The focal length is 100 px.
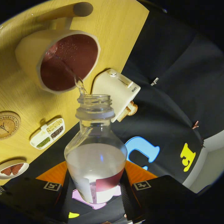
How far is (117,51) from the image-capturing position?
351mm

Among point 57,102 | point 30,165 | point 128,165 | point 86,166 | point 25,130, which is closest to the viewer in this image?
point 86,166

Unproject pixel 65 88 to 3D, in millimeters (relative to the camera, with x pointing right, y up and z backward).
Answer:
(-51, 32, -104)

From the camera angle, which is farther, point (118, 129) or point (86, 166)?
point (118, 129)

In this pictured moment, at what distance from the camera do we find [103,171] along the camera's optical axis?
75 mm

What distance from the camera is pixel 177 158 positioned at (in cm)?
73.1

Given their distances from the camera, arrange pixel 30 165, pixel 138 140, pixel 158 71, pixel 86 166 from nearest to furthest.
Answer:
pixel 86 166 < pixel 30 165 < pixel 138 140 < pixel 158 71

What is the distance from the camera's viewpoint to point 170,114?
946mm

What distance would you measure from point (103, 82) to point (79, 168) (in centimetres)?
33.0

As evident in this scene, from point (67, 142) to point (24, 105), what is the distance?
477mm

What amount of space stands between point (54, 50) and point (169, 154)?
1.014 m

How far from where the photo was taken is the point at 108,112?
0.087 m

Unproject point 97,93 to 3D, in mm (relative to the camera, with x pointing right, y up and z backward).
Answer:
(-54, 84, -393)

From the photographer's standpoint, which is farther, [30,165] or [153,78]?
[153,78]

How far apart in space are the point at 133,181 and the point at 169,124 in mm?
972

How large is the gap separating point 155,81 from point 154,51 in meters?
0.371

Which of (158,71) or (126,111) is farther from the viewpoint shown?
(158,71)

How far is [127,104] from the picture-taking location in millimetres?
366

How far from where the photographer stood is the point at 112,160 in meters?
0.079

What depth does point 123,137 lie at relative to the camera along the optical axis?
27.26 inches

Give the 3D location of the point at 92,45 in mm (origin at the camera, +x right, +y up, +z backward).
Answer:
(-18, 87, -91)

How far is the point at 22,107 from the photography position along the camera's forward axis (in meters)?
0.161

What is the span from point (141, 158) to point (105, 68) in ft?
2.244
